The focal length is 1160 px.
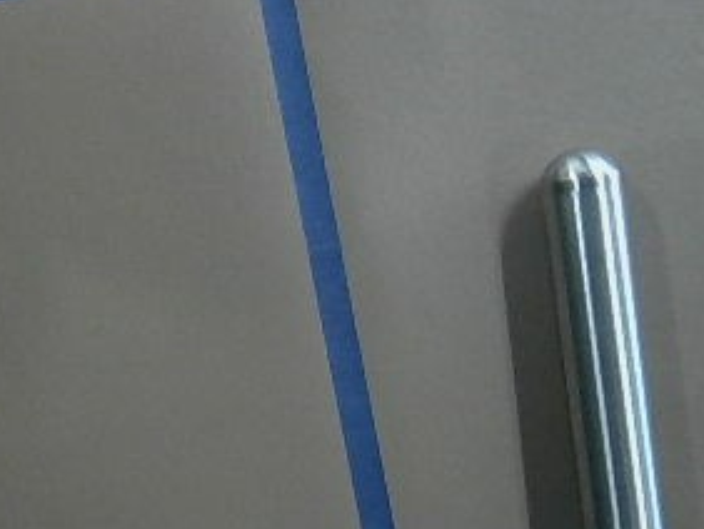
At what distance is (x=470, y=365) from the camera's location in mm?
344

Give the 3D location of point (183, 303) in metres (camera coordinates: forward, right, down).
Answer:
(0.340, -0.050, 0.011)

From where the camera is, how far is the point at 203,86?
337 millimetres

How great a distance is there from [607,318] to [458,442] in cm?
5.8

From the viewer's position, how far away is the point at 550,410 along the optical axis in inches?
13.63

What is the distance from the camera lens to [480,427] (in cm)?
34.5

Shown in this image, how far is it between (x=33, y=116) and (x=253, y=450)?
117 millimetres

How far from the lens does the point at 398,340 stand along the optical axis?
1.126 feet

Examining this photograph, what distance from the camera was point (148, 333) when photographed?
34.0 cm

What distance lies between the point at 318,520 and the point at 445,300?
75 mm

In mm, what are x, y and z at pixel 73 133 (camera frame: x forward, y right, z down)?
(336, -81, -38)

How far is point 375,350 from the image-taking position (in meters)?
0.34

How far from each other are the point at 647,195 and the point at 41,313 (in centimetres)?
18.2

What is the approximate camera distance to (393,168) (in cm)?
34.1

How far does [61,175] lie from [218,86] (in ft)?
0.17

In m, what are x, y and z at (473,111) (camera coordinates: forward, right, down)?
(0.341, 0.035, -0.045)

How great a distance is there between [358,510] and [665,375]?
100mm

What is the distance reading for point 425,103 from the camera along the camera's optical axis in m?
0.34
